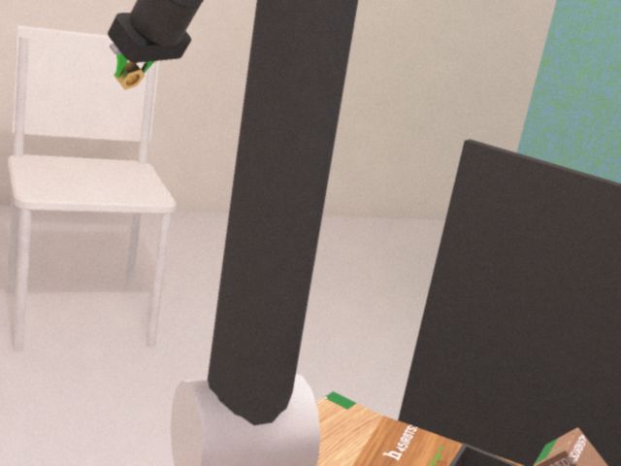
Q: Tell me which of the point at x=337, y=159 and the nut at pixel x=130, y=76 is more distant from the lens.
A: the point at x=337, y=159
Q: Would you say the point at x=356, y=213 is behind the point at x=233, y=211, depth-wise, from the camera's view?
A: yes
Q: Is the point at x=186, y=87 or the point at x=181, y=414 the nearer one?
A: the point at x=181, y=414
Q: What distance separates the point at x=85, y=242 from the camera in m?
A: 3.2 metres
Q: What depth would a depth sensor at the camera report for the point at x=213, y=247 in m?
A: 3.4 metres
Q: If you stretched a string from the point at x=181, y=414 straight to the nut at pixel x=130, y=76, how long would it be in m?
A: 0.5 metres
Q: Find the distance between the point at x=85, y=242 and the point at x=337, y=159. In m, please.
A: 1.3 metres
